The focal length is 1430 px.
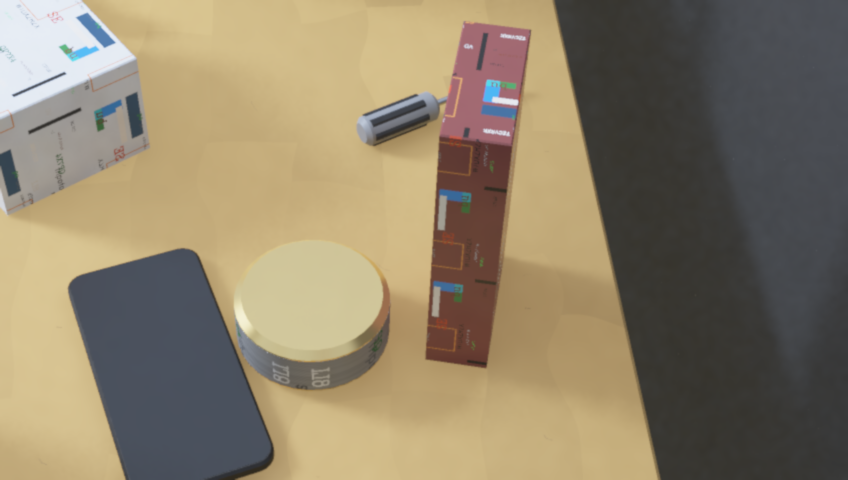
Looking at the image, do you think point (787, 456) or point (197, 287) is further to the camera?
point (787, 456)

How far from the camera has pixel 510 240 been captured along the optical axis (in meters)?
0.85

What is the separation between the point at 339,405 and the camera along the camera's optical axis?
770 millimetres

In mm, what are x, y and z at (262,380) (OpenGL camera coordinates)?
(-88, -77, -779)

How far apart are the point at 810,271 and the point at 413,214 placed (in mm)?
235

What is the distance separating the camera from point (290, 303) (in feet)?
2.53

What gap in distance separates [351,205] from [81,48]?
18.4cm

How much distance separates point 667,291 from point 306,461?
488 mm

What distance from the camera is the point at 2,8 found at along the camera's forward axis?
86.2cm

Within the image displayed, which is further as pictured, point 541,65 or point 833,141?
point 541,65

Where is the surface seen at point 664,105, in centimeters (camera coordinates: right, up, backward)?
(19.2, 10.7, -114.1)

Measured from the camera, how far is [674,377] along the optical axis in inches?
44.93

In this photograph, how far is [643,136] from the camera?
1.22 m

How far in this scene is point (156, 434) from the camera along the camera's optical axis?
0.74m

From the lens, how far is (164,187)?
2.860 feet

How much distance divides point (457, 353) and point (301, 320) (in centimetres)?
8.8

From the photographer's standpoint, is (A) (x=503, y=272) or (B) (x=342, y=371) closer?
(B) (x=342, y=371)
